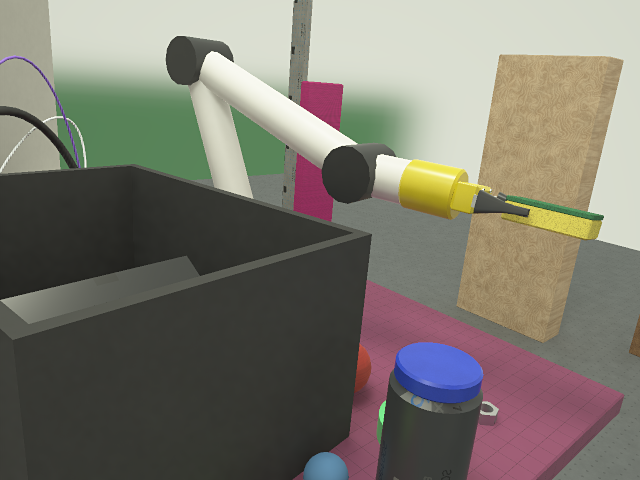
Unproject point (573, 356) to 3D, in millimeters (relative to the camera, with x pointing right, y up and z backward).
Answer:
(1149, -528, -2320)

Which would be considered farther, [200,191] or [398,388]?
[200,191]

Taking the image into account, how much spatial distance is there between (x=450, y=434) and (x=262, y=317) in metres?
0.159

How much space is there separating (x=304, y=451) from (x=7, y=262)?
41.2 cm

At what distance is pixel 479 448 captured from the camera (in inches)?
20.84

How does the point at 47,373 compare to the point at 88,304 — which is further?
the point at 88,304

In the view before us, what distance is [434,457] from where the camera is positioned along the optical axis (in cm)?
37.3

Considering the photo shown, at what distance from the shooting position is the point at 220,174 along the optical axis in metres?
0.830

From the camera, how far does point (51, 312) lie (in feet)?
1.389

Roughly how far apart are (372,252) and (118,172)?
2.930 meters

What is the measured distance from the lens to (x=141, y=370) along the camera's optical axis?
0.306 meters

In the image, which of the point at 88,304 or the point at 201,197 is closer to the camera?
the point at 88,304

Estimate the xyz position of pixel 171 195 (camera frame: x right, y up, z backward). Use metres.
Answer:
(-0.186, 0.056, -0.643)

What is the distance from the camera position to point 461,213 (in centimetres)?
489.0

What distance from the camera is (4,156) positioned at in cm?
410.1

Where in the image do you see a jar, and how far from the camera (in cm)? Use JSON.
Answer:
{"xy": [430, 414], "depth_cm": 36.4}

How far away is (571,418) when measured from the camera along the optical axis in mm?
592

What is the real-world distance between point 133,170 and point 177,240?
0.124 m
